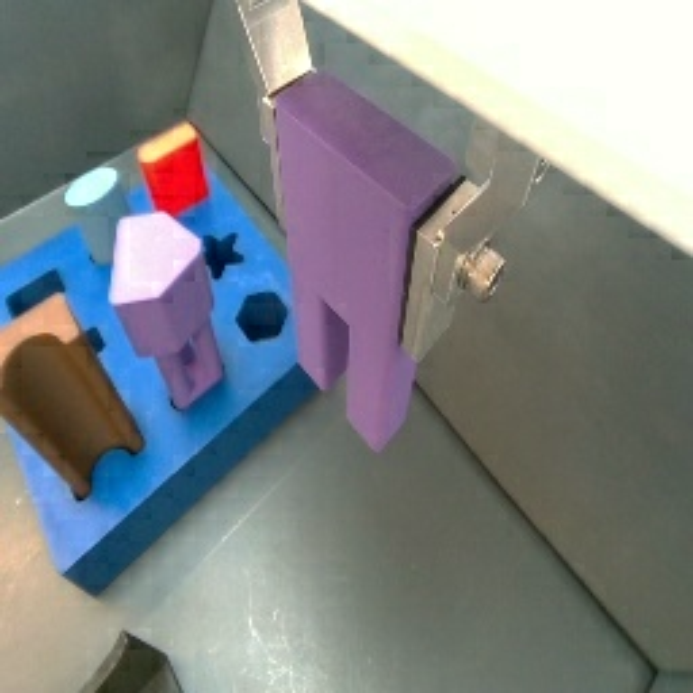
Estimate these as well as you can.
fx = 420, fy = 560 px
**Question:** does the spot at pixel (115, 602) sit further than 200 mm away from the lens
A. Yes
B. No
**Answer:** A.

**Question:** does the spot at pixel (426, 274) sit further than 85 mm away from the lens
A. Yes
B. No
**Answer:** A.

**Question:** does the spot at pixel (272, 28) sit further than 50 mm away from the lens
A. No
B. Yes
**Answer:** B.

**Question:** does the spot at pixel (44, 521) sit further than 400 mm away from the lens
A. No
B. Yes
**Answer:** A.

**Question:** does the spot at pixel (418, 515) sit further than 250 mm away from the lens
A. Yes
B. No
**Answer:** A.

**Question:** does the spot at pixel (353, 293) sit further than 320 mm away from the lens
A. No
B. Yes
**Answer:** A.

